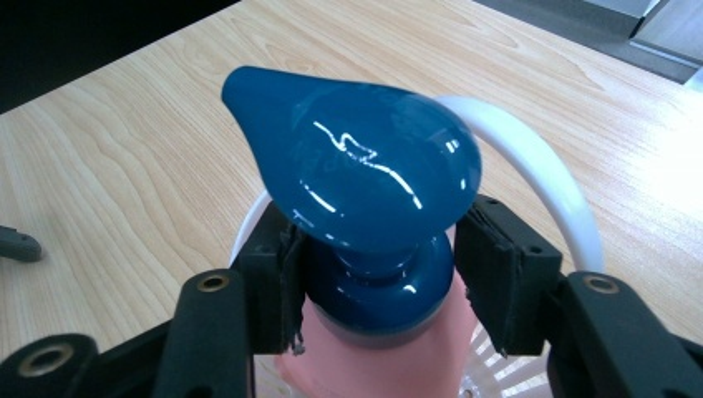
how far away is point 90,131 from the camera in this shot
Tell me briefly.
32.3 centimetres, roughly.

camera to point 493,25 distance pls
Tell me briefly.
36.4 centimetres or so.

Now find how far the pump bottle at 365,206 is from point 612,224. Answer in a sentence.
My estimate is 24.0 centimetres.

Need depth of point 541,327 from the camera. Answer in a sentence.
Its depth is about 7.2 centimetres.

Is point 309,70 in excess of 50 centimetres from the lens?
No

